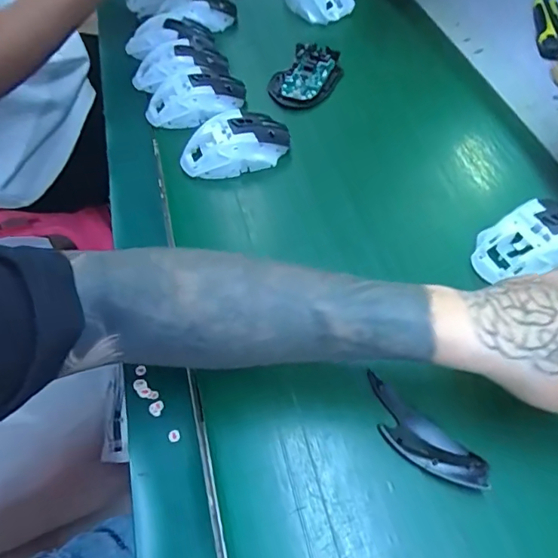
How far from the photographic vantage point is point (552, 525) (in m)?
0.30

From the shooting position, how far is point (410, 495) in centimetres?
31.3

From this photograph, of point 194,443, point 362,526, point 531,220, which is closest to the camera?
point 362,526

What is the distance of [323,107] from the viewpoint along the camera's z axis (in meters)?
0.56

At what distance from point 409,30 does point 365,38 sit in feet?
0.18

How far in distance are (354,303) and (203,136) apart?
11.50 inches

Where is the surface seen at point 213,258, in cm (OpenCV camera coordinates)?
(-4.1, -1.3, 29.1)

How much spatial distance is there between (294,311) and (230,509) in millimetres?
149

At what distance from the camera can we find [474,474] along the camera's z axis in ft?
0.99

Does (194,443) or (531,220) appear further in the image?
(531,220)

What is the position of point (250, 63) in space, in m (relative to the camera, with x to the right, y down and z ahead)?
(-0.041, -0.313, 0.679)

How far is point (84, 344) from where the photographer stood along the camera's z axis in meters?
0.28

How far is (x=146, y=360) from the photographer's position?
12.19 inches

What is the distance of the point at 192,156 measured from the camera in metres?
0.49

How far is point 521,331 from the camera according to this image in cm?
26.5

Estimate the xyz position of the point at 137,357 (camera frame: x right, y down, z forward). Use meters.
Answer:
(-0.093, 0.052, 0.306)

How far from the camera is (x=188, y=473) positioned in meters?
0.33

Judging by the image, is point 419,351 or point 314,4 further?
point 314,4

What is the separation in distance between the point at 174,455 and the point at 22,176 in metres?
0.61

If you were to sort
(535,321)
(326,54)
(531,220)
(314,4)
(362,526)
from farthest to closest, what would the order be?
(314,4)
(326,54)
(531,220)
(362,526)
(535,321)

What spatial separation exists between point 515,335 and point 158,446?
0.25 meters

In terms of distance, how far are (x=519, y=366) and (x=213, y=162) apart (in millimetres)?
335

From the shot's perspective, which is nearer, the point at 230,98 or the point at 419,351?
the point at 419,351
